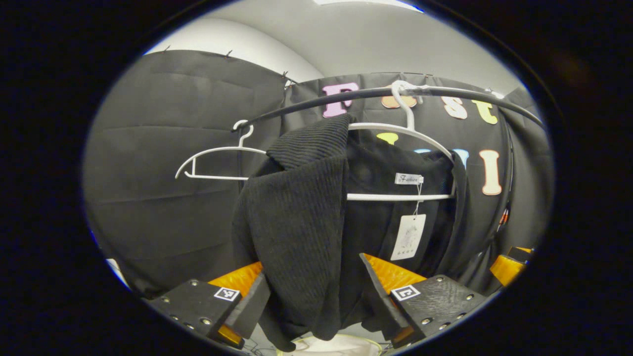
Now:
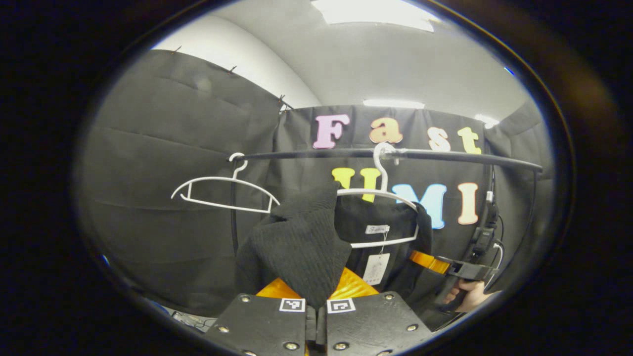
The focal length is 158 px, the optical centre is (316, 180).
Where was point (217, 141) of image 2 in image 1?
[221, 120]
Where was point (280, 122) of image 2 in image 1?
[286, 96]
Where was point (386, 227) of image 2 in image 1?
[420, 178]
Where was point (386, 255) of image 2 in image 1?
[422, 216]
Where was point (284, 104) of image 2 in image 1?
[288, 79]
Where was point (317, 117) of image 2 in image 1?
[324, 88]
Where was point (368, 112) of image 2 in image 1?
[377, 80]
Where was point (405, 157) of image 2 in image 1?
[428, 94]
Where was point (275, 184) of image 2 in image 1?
hidden
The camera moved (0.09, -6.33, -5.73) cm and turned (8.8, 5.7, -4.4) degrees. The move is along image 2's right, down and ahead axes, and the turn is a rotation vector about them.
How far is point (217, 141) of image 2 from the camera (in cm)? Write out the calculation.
In image 1: (221, 120)
Lens distortion: too large to triangulate
Estimated depth: about 84.2 cm
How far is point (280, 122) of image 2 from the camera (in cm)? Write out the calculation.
In image 1: (286, 96)
Lens distortion: too large to triangulate
Estimated depth: about 138.8 cm
